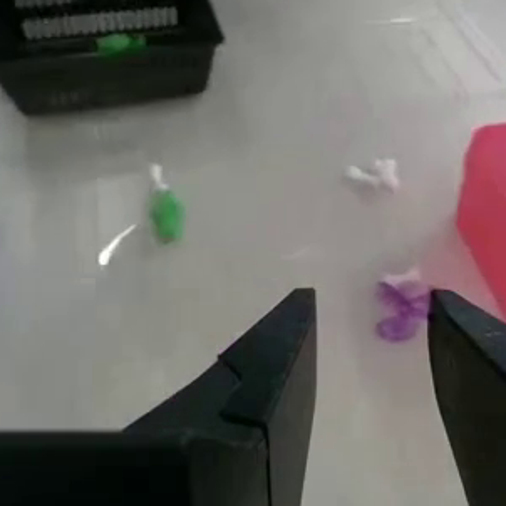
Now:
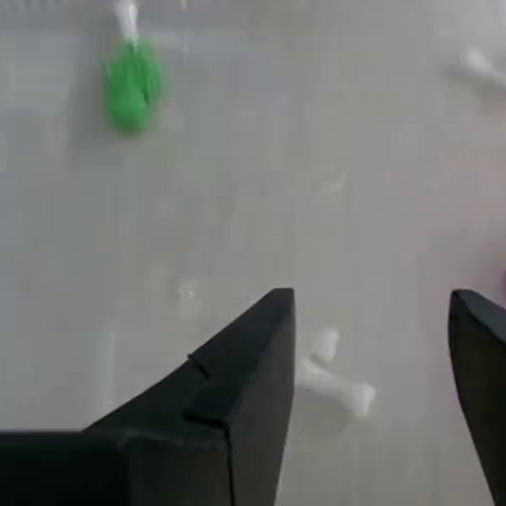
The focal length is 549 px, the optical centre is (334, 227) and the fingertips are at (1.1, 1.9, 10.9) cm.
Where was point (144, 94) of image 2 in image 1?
[176, 219]
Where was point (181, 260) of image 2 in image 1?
[198, 323]
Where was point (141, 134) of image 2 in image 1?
[175, 243]
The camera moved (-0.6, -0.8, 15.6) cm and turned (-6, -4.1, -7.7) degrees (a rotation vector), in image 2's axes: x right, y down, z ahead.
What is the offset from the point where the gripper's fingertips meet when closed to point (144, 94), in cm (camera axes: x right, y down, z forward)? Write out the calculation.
Match in image 1: (176, 219)
Lens distortion: small
Corrected for the turn = (176, 219) rotated by (6, 4.1, 7.7) degrees = (223, 144)
Disparity in x = 223 - 144 = 79 px
Pixels from centre = 223 - 334 = -111 px
Depth = (focal length * move right - pixels from centre * move ahead) / disparity = (549 * (-0.6) - (-111) * 15.6) / 79 = (-329.4 - (-1731.6)) / 79 = 1402.2 / 79 = 17.7 cm
Right of the camera = (x - centre x) * depth / focal length = (144 - 334) * 17.7 / 549 = -6.1 cm
Down from the camera = (y - centre y) * depth / focal length = (94 - 227) * 17.7 / 549 = -4.3 cm
Offset = (right, down, depth) - fingertips = (-6.1, -4.3, 17.7) - (1.1, 1.9, 10.9) = (-7.2, -6.2, 6.8) cm
Between the fingers? no
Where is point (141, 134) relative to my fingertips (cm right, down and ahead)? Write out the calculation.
Match in image 1: (175, 243)
Lens distortion: small
Corrected for the turn = (175, 243) rotated by (6, 4.1, 7.7) degrees = (219, 167)
Disparity in x = 219 - 141 = 78 px
Pixels from centre = 219 - 334 = -115 px
Depth = (focal length * move right - pixels from centre * move ahead) / disparity = (549 * (-0.6) - (-115) * 15.6) / 78 = (-329.4 - (-1794)) / 78 = 1464.6 / 78 = 18.8 cm
Right of the camera = (x - centre x) * depth / focal length = (141 - 334) * 18.8 / 549 = -6.6 cm
Down from the camera = (y - centre y) * depth / focal length = (134 - 227) * 18.8 / 549 = -3.2 cm
Offset = (right, down, depth) - fingertips = (-6.6, -3.2, 18.8) - (1.1, 1.9, 10.9) = (-7.7, -5.1, 7.9) cm
Between the fingers? no
